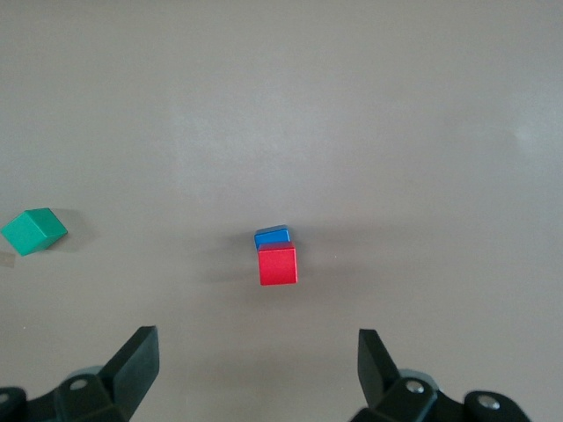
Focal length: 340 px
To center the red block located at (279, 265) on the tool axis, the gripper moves 0.8 cm right and 4.2 cm down.
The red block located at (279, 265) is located 28.5 cm from the end effector's fingertips.
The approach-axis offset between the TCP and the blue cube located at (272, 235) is 33.3 cm.
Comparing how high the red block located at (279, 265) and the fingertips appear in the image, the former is higher.
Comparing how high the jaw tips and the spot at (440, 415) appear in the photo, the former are higher.
